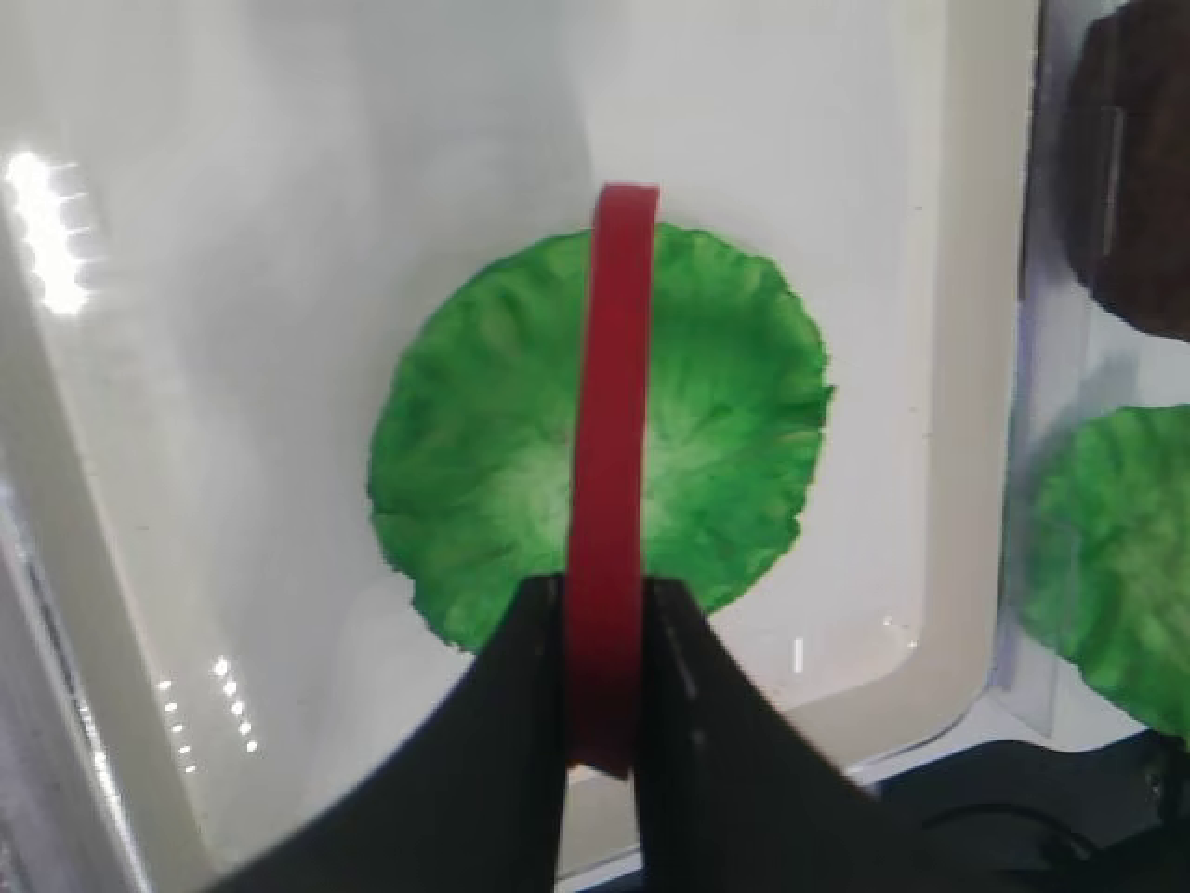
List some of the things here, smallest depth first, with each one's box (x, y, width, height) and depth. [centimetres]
- white tray: [0, 0, 1036, 891], 20.7 cm
- green toy lettuce: [368, 225, 463, 426], 22.1 cm
- brown toy patty: [1056, 0, 134, 340], 24.5 cm
- green toy lettuce: [1023, 406, 167, 333], 29.9 cm

